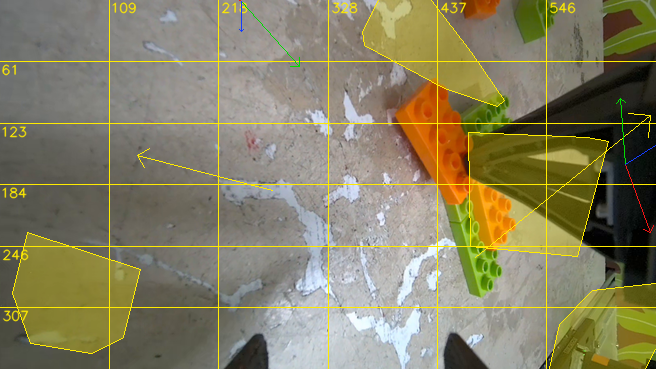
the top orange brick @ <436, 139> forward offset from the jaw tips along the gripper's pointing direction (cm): 8
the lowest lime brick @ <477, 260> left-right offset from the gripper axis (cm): 9 to the right
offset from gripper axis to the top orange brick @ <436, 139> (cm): 4 to the right and 5 up
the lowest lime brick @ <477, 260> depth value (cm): 20
